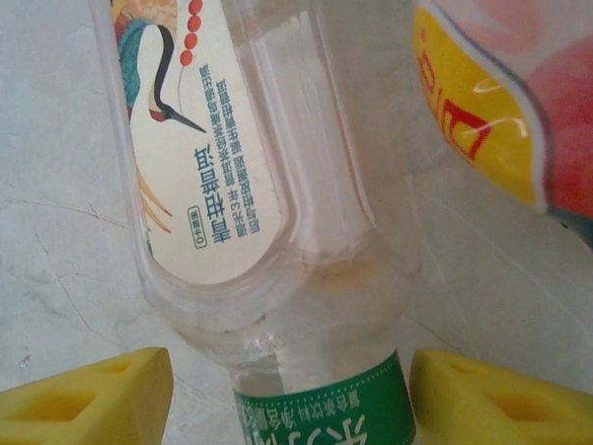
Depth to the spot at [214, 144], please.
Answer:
69 millimetres
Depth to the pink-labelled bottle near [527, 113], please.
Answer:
55 millimetres
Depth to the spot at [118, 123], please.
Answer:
161 millimetres
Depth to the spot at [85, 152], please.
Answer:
170 millimetres
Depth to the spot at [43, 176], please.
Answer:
183 millimetres
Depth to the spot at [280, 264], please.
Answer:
65 millimetres
